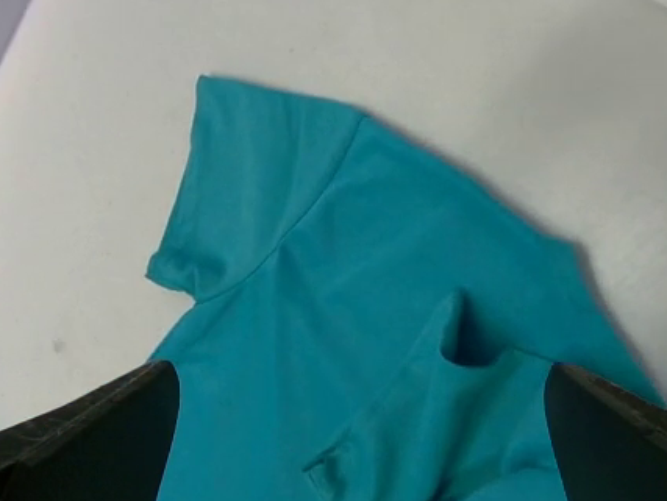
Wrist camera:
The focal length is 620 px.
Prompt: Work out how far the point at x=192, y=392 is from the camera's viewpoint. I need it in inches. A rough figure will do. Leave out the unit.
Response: 17

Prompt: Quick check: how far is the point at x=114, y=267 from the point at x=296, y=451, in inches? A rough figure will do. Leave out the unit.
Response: 8

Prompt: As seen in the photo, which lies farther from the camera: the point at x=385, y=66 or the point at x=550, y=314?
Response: point at x=385, y=66

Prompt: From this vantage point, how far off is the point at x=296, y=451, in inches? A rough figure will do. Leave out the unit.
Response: 14

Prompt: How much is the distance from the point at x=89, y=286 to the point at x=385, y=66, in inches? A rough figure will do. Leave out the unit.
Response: 12

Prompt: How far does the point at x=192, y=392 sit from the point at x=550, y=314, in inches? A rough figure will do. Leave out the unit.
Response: 10

